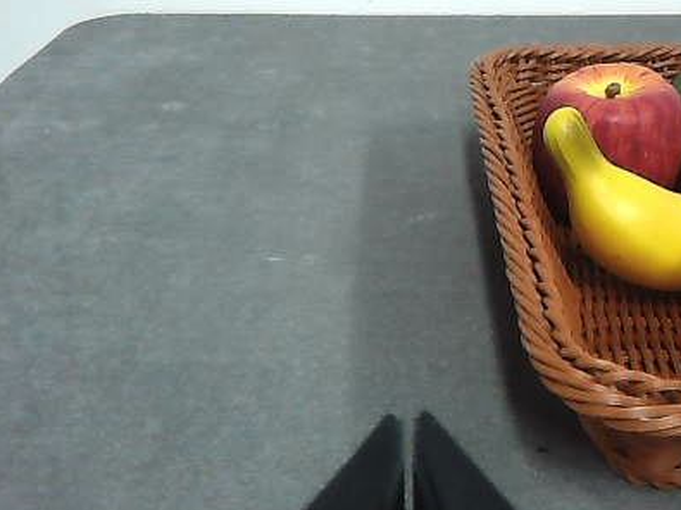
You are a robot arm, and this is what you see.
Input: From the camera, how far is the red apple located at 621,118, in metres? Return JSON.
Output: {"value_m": 0.326}
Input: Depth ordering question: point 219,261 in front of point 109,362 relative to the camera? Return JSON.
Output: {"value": false}
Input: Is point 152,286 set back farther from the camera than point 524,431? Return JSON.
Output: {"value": true}
